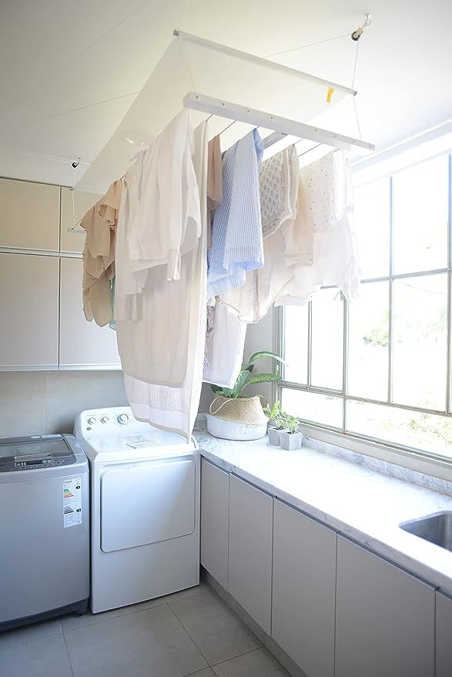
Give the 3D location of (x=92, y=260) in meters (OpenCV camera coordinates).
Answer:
(-0.57, -0.33, 2.05)

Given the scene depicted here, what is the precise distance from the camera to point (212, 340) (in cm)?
187

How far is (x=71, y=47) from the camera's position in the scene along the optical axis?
1.63 meters

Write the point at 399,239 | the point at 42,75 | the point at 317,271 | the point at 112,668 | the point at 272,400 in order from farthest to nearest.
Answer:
the point at 272,400 → the point at 399,239 → the point at 112,668 → the point at 42,75 → the point at 317,271

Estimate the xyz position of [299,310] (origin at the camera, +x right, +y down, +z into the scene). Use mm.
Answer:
(497, -192, 3240)

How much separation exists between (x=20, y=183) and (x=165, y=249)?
2.03 m

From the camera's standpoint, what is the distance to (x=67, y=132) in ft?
7.64

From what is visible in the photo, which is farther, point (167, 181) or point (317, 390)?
point (317, 390)

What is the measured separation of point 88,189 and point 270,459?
167 cm

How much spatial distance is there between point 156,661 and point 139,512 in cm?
73

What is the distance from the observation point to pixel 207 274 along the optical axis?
1428mm

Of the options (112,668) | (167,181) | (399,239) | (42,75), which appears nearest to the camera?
(167,181)

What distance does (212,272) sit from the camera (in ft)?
4.65

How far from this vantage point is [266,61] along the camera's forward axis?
1.31m

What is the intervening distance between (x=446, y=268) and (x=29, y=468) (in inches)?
90.6

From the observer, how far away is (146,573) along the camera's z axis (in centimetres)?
279

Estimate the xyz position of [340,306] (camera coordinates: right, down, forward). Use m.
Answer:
(0.70, -0.20, 2.92)

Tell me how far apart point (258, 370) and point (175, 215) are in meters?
2.46

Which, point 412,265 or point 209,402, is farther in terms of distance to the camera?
point 209,402

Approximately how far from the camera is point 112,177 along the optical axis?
2.02 m

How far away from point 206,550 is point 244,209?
2313 mm

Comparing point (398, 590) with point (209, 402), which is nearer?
point (398, 590)

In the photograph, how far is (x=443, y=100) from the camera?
6.46ft
